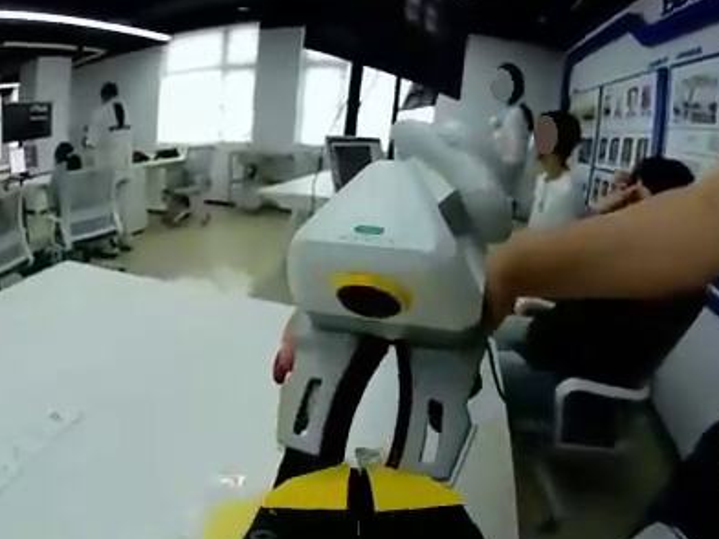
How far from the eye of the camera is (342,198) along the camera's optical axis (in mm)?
133

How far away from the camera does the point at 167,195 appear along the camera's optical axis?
4.212m

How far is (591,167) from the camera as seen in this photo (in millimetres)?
2903

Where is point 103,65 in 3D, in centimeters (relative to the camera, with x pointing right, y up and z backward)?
(-414.2, 339.0, -467.4)

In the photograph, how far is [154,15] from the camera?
3.768m

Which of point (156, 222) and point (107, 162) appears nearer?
point (107, 162)

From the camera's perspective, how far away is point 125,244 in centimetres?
339.8

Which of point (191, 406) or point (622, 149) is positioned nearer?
point (191, 406)

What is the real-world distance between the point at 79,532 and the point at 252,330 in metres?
0.473

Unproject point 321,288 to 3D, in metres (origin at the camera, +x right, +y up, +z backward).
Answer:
(-0.013, -0.007, -0.135)

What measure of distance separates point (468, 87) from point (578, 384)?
4143mm

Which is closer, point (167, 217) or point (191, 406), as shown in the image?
point (191, 406)

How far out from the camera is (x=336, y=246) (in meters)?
0.122

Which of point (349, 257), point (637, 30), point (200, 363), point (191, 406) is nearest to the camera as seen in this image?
point (349, 257)

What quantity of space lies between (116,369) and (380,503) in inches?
23.43

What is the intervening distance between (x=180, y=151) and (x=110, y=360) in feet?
15.635

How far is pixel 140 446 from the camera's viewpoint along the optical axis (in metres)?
0.386

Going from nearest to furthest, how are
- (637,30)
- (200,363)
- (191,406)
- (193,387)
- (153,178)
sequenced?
1. (191,406)
2. (193,387)
3. (200,363)
4. (637,30)
5. (153,178)

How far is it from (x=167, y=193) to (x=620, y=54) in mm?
4835

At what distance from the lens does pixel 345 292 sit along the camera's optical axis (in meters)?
0.131

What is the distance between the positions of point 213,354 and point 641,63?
9.752 feet

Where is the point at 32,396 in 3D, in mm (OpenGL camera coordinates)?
(-495, -185, -407)

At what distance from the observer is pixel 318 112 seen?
4633 millimetres
